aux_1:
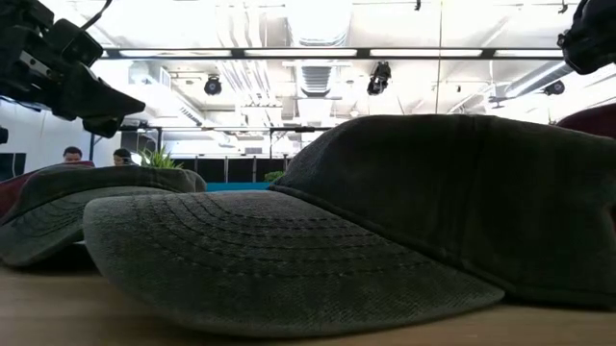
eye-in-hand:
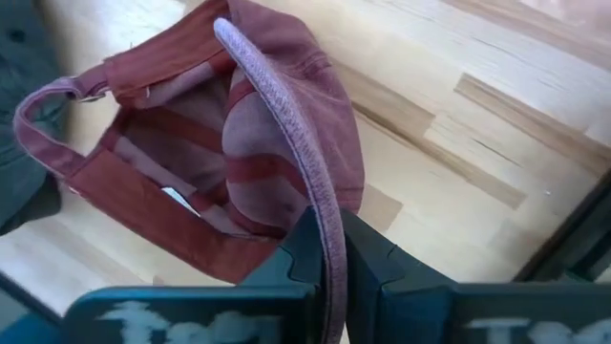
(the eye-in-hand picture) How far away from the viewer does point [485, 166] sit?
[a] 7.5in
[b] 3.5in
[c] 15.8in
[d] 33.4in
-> a
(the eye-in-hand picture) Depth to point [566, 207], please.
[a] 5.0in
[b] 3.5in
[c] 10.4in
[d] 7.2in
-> d
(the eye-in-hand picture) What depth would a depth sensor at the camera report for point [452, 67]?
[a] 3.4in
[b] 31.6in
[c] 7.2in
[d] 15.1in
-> c
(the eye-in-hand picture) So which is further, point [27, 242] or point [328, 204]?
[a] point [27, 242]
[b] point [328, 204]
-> a
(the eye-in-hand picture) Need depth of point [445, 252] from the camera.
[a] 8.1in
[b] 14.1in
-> a
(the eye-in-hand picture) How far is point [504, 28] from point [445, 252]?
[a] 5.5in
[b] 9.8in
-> a
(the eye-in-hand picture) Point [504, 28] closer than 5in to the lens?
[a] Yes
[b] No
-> b
